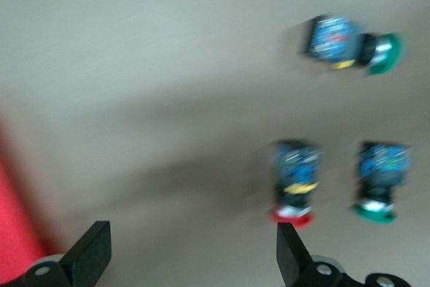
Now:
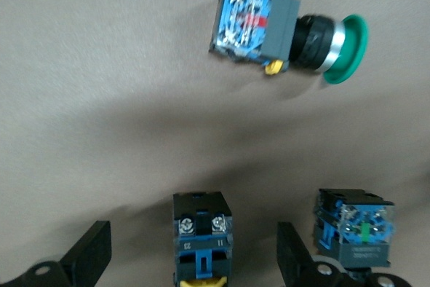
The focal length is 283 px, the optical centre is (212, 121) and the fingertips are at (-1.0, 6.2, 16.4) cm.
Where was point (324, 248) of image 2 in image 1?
[361, 176]
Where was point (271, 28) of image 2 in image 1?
[346, 42]
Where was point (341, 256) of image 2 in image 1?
[374, 178]
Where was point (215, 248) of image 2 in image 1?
[307, 168]
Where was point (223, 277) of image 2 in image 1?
[313, 184]
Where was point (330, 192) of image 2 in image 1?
[369, 143]
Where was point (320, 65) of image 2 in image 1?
[368, 62]
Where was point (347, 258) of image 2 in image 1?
[378, 180]
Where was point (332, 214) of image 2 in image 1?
[368, 155]
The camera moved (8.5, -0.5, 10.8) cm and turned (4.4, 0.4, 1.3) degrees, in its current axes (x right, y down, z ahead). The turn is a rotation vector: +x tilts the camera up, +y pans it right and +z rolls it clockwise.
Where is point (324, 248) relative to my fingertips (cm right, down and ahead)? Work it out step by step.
Match in image 1: (361, 176)
Lens distortion: small
Corrected for the turn = (361, 176) rotated by (-4.4, -0.4, -1.3) degrees = (363, 195)
Parallax in y = 195 − 248 = -53 px
Pixels from centre = 195 − 121 = 74 px
Depth = (focal length × move down − pixels from centre × move ahead) ÷ parallax = (283 × (-0.5) − 74 × 10.8) ÷ (-53) = (-141.5 − 799.2) ÷ (-53) = -940.7 ÷ (-53) = 17.7 cm
Right of the camera = (x − centre x) × depth ÷ focal length = (324 − 212) × 17.7 ÷ 283 = 7.0 cm
Down from the camera = (y − centre y) × depth ÷ focal length = (248 − 121) × 17.7 ÷ 283 = 7.9 cm
From the fingertips = (right, down, depth) − fingertips = (7.0, 7.9, 17.7) − (-1.0, 6.2, 16.4) = (8.0, 1.7, 1.3) cm
If I closed now, would that point be between the fingertips? no
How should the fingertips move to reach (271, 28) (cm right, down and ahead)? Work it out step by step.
Match in image 1: (346, 42)
Lens distortion: small
Corrected for the turn = (346, 42) rotated by (-4.4, -0.4, -1.3) degrees = (340, 62)
Parallax in x = 340 − 271 = 69 px
Pixels from centre = 340 − 212 = 128 px
Depth = (focal length × move right − pixels from centre × move ahead) ÷ parallax = (283 × 8.5 − 128 × 10.8) ÷ 69 = (2405.5 − 1382.4) ÷ 69 = 1023.1 ÷ 69 = 14.8 cm
Right of the camera = (x − centre x) × depth ÷ focal length = (271 − 212) × 14.8 ÷ 283 = 3.1 cm
Down from the camera = (y − centre y) × depth ÷ focal length = (28 − 121) × 14.8 ÷ 283 = -4.9 cm
From the fingertips = (right, down, depth) − fingertips = (3.1, -4.9, 14.8) − (-1.0, 6.2, 16.4) = (4.1, -11.1, -1.6) cm
If I closed now, would that point be between the fingertips? no
